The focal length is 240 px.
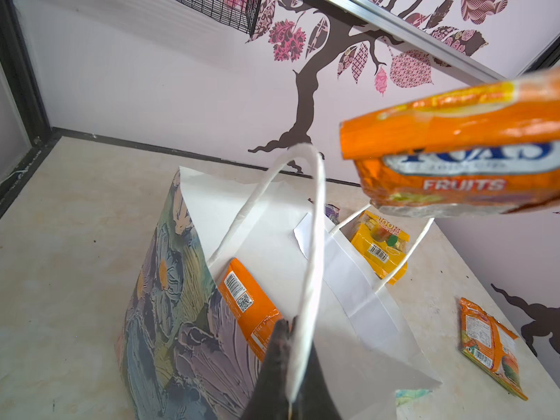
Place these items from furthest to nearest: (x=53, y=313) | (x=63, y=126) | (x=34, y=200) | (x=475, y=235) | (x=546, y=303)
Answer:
(x=475, y=235) → (x=546, y=303) → (x=63, y=126) → (x=34, y=200) → (x=53, y=313)

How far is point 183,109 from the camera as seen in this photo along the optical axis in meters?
0.565

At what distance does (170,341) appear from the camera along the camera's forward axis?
172 millimetres

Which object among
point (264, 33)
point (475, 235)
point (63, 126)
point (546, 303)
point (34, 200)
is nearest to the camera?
point (34, 200)

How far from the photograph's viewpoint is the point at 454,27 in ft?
1.798

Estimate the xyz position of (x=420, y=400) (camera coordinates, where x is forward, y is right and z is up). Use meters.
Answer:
(0.419, 0.248, -0.313)

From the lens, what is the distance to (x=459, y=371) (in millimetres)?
484

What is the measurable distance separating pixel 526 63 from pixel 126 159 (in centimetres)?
112.3

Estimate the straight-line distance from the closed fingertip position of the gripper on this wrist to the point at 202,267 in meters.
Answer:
0.064

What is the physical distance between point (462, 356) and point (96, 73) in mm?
957

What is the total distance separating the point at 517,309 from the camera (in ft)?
2.206

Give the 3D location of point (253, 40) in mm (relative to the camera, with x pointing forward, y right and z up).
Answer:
(498, -57, 347)

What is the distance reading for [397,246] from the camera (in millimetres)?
578

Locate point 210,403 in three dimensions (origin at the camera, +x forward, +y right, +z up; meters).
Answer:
(0.140, -0.040, -0.104)

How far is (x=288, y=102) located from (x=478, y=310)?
2.307 feet

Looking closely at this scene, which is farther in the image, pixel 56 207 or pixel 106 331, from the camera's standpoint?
pixel 56 207

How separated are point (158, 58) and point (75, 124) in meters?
0.246

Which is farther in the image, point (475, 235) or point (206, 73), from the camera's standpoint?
point (475, 235)

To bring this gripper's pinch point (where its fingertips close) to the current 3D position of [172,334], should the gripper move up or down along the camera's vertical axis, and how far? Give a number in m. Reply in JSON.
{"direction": "down", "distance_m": 0.035}

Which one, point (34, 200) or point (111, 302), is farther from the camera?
point (34, 200)

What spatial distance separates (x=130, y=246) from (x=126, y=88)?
33.0cm

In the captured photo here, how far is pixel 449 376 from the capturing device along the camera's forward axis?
46.9 centimetres

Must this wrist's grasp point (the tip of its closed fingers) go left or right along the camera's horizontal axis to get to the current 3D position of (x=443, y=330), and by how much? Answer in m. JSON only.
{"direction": "right", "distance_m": 0.373}

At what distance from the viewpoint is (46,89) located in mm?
485

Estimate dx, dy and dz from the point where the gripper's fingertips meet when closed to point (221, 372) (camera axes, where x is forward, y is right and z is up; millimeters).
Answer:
(34, -34, -35)

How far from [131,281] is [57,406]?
0.144 metres

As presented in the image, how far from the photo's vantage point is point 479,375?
49.4cm
